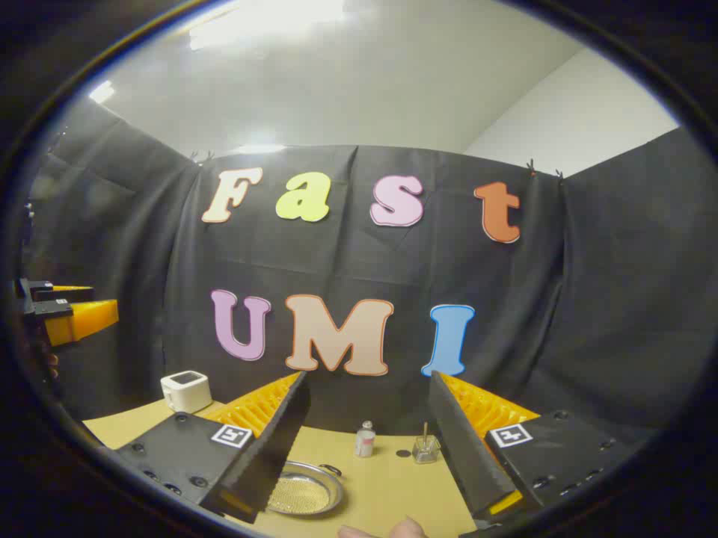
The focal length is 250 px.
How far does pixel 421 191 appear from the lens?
2.741ft

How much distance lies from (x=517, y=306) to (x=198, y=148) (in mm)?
1897

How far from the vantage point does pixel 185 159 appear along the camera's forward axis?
93.3 centimetres

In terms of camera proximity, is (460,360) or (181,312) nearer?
(460,360)

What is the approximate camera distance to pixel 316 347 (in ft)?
2.579

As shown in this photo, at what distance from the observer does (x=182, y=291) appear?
2.889ft

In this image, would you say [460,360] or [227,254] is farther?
[227,254]

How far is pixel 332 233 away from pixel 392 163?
1.358 feet

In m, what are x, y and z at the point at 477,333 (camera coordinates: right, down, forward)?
(0.406, 0.252, 0.728)

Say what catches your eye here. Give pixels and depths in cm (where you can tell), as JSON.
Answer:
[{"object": "table", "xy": [386, 486]}, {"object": "small dark handle", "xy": [330, 471]}, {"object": "white toaster-like box", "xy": [185, 390], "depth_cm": 62.0}, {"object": "stick", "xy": [425, 447], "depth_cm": 56.0}, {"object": "small bottle", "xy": [363, 438], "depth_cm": 58.1}]

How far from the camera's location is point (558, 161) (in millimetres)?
815

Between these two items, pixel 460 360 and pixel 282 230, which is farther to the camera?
pixel 282 230

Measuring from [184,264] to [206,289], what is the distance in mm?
212

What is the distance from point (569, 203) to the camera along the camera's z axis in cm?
67.7

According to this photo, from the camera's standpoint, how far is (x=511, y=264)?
2.432 feet

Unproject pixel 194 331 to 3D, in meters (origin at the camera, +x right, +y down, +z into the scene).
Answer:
(-0.721, 0.300, 0.839)

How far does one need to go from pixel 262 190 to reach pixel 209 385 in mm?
998

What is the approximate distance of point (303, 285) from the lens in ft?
2.673
